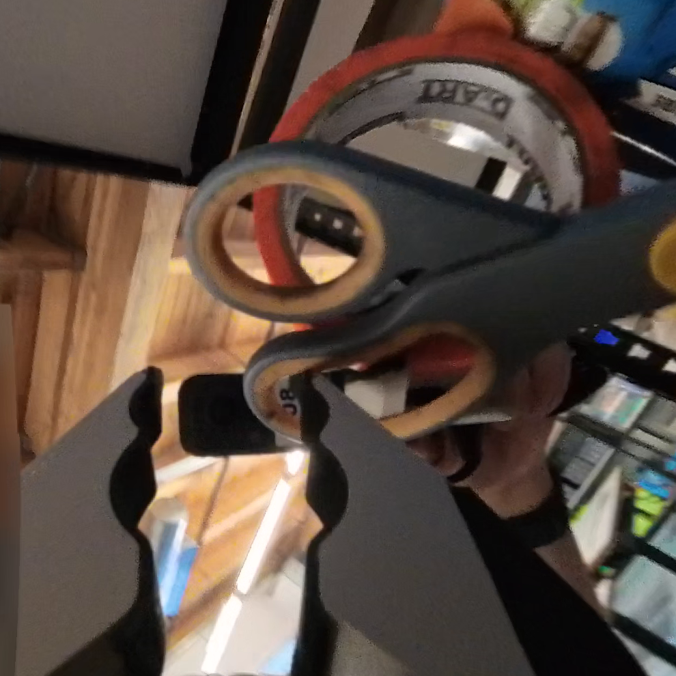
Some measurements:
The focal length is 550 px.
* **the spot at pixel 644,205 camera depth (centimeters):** 11.2
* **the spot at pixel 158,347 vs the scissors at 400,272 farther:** spot at pixel 158,347
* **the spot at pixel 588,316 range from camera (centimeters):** 12.4
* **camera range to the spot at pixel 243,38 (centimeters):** 68.4
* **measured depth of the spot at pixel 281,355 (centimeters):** 15.1
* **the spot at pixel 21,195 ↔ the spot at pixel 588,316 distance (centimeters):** 254.7
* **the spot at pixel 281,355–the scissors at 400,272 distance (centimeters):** 3.9
